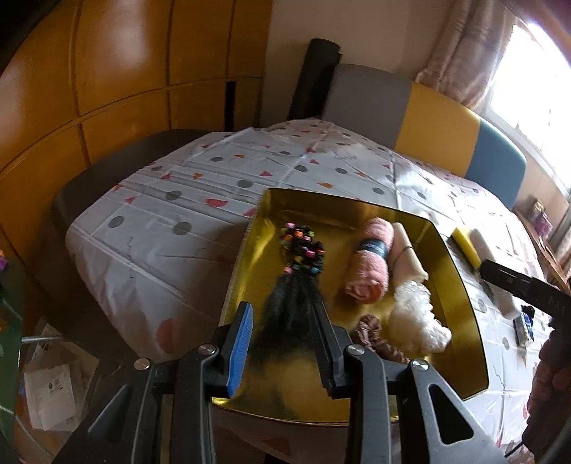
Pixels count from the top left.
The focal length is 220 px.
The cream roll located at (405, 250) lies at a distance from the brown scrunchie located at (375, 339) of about 12 centimetres.
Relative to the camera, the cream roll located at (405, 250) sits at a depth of 25 centimetres.
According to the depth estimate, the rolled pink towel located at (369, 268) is 22 centimetres from the camera.
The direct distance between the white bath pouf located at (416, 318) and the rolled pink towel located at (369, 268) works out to 7 centimetres.
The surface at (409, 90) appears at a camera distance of 67 centimetres.
